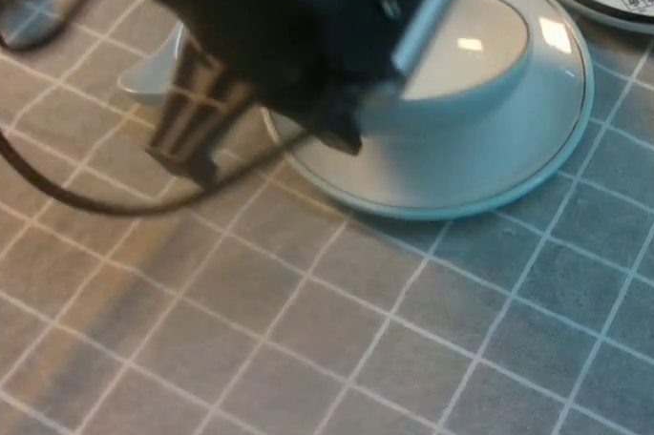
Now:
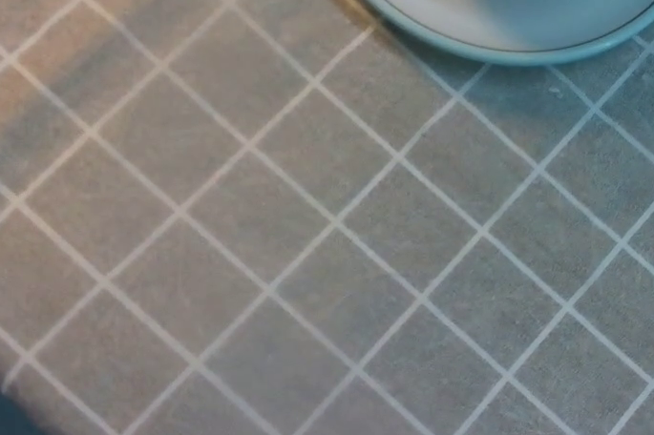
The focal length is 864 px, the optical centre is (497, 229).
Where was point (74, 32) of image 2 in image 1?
[104, 288]
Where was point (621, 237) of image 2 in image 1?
[598, 332]
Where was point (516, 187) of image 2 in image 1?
[496, 315]
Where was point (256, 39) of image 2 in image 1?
[253, 255]
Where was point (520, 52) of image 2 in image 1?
[469, 204]
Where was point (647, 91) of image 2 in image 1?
[585, 210]
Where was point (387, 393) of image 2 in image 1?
out of view
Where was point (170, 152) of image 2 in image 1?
[197, 362]
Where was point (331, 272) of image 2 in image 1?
[354, 426]
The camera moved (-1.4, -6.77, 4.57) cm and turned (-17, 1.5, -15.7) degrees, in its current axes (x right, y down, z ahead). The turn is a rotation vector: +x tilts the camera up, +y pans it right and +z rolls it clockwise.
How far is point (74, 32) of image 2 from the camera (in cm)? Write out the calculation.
Match in image 1: (104, 288)
Lens distortion: small
Corrected for the turn = (104, 288) rotated by (17, -1.5, 15.7) degrees = (94, -90)
Disparity in y = -90 - 32 = -122 px
Pixels from centre = -90 - 229 = -319 px
Depth = (focal length · move down - pixels from centre · move ahead) / disparity = (864 · (-6.77) - (-319) · 4.57) / (-122) = (-5849.28 - (-1457.83)) / (-122) = -4391.45 / (-122) = 36.0 cm
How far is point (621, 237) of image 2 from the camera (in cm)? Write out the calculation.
Match in image 1: (598, 332)
Lens distortion: small
Corrected for the turn = (598, 332) rotated by (17, -1.5, 15.7) degrees = (579, 98)
Disparity in y = 98 - 237 = -139 px
Pixels from centre = 98 - 229 = -131 px
Depth = (focal length · move down - pixels from centre · move ahead) / disparity = (864 · (-6.77) - (-131) · 4.57) / (-139) = (-5849.28 - (-598.67)) / (-139) = -5250.61 / (-139) = 37.8 cm
